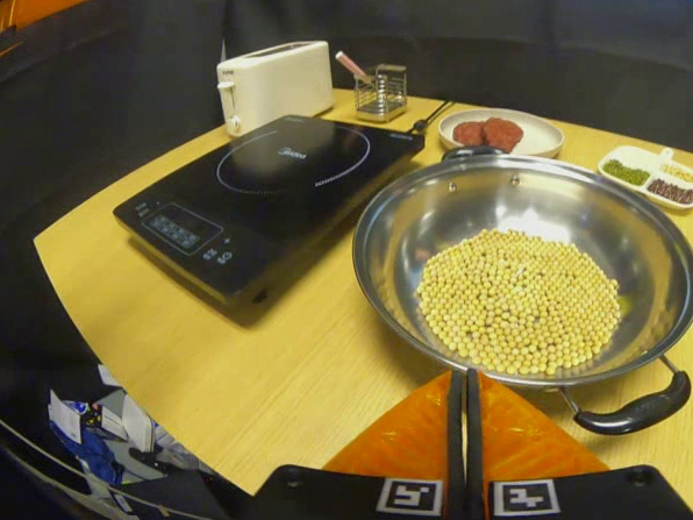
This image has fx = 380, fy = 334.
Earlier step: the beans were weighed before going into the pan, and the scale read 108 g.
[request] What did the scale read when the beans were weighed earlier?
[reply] 108 g
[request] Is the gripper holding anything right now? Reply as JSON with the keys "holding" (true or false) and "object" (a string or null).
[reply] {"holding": false, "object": null}
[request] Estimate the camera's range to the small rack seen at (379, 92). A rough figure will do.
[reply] Looks like 630 millimetres.
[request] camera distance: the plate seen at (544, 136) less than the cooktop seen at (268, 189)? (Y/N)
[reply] N.
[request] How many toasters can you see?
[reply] One
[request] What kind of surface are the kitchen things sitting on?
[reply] A light wood-coloured table
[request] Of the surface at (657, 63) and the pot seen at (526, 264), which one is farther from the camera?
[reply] Looks like the surface at (657, 63).
